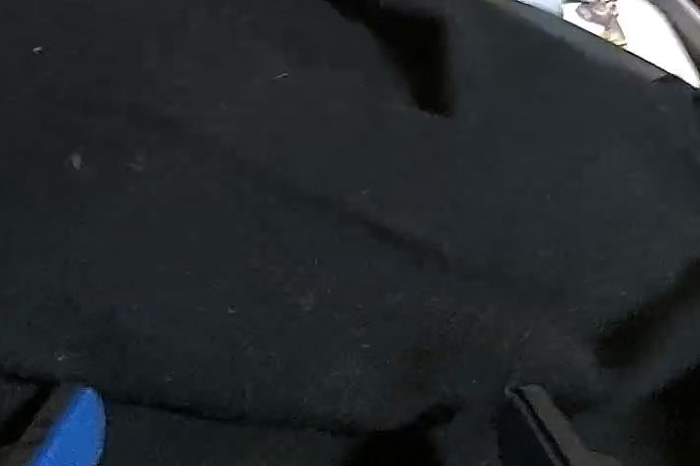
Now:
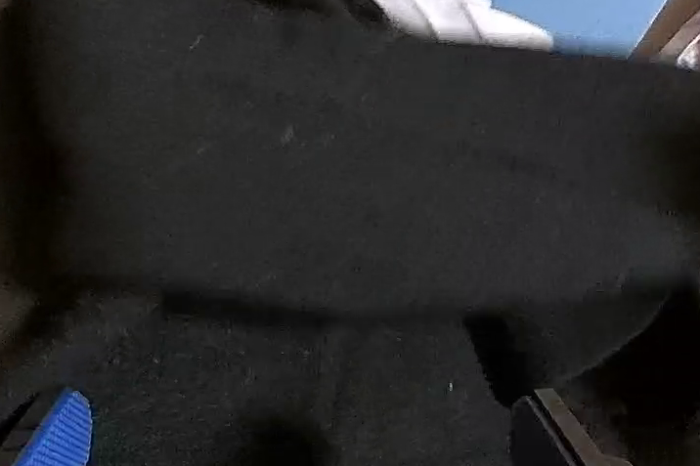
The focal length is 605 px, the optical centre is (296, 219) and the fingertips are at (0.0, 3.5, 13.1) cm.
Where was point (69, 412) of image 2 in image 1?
[83, 408]
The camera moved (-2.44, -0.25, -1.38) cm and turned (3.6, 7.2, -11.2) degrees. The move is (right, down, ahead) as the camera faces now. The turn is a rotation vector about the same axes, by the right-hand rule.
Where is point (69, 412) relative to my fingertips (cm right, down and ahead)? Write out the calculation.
Same point in image 1: (83, 408)
Lens distortion: too large to triangulate
Estimated depth ≈ 11.1 cm
Right of the camera ≈ -4.6 cm
Down from the camera ≈ 3.9 cm
Offset = (right, down, depth) - fingertips = (-4.6, 3.9, 11.1) - (0.0, 3.5, 13.1) = (-4.6, 0.4, -2.0) cm
Between the fingers? maybe
